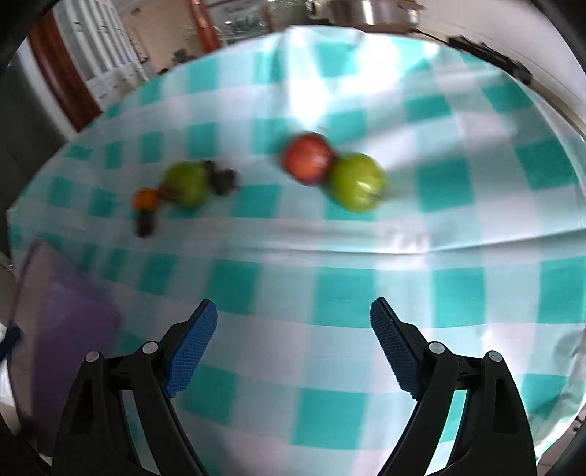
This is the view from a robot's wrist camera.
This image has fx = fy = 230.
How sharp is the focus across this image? The whole scene looks soft and somewhat blurry, though the gripper is clearer than the items on the table.
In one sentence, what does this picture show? A black two-fingered gripper reaches over a table covered with a teal-and-white checked cloth, on which sit a few round red, green and orange fruit-like items and some small dark objects.
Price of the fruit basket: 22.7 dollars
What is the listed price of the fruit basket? 22.7 dollars
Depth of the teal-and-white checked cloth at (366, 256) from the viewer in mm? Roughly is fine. 212
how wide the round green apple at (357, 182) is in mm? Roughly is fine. 61
